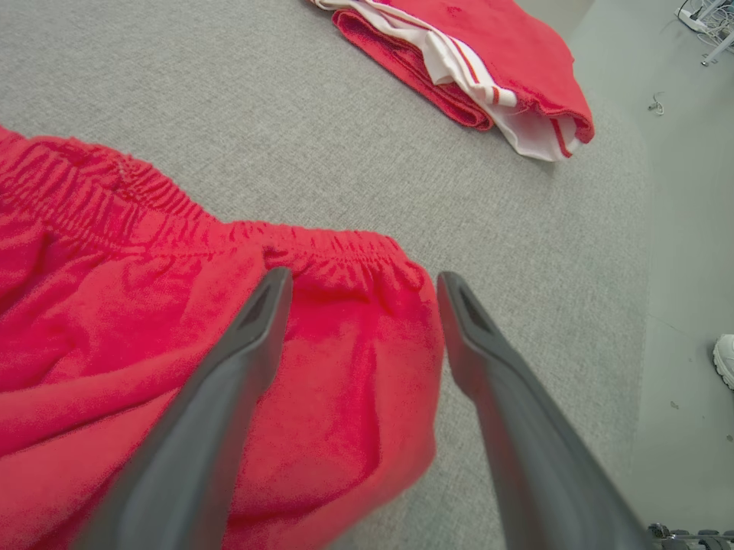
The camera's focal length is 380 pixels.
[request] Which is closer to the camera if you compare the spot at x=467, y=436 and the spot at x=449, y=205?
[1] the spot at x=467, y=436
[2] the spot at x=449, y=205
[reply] 1
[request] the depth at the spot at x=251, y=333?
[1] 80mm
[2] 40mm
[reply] 1
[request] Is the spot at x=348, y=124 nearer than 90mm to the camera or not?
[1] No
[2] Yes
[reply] 1
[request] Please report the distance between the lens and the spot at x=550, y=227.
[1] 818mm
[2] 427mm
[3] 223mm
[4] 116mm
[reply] 3
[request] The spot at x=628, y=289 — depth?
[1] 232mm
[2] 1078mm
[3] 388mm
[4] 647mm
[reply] 1
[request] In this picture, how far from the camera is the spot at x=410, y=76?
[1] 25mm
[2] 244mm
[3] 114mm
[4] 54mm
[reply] 2
